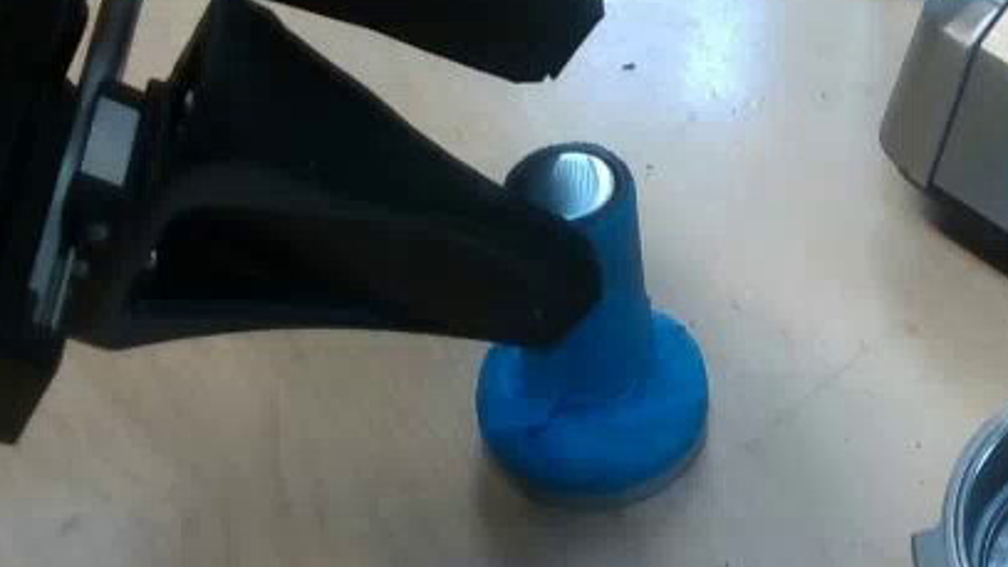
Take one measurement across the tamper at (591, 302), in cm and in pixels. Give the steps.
True size ≈ 7.5 cm
Opposite edges: (591, 144), (591, 501)
Apparent size = 501 - 144 = 357 px
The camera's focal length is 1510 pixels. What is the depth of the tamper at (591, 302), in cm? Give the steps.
Depth = focal length · true size / apparent size = 1510 · 7.5 / 357 = 31.7 cm
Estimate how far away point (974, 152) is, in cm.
33.6
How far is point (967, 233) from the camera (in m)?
0.364
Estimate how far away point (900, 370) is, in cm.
34.0
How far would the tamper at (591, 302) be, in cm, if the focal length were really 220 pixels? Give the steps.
Depth = focal length · true size / apparent size = 220 · 7.5 / 357 = 4.6 cm
